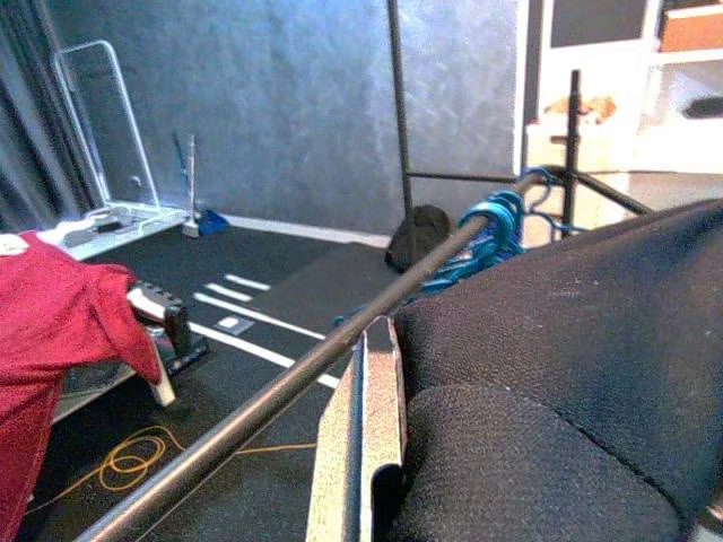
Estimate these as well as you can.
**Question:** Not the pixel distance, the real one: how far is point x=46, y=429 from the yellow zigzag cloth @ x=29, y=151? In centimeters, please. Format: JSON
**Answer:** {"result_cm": null}

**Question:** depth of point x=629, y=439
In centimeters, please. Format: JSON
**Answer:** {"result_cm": 8}

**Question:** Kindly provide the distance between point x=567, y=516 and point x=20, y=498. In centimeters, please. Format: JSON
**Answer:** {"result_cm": 129}

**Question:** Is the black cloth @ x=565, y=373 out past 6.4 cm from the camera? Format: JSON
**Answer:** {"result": true}

